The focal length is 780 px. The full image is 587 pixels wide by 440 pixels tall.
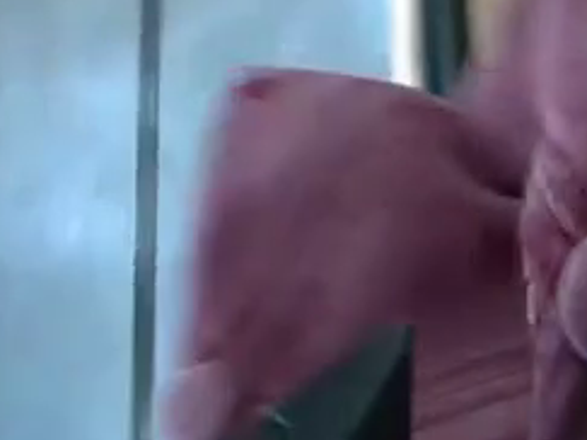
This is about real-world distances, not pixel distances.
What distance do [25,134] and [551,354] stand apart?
7.970 feet

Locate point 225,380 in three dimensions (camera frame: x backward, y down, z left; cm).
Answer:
(-15.4, 3.0, 1.2)

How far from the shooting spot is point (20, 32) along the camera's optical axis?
247.6cm

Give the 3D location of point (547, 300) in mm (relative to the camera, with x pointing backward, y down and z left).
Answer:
(-104, 11, -35)

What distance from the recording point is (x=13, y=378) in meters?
2.302

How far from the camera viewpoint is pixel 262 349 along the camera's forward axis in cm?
15.3

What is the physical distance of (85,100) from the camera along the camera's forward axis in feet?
7.300

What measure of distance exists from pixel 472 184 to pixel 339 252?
0.094 ft

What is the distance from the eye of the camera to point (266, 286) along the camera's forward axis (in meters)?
0.157

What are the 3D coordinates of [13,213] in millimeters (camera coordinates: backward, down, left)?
(-2396, -16, 753)

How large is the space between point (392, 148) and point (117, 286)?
195.3 centimetres

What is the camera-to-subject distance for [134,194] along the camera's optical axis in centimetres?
204.1

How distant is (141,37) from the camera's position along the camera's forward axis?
82.42 inches

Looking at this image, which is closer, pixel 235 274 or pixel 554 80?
pixel 554 80

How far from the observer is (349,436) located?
0.072 m

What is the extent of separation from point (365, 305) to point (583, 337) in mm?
53

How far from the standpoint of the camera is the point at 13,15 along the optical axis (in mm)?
2516
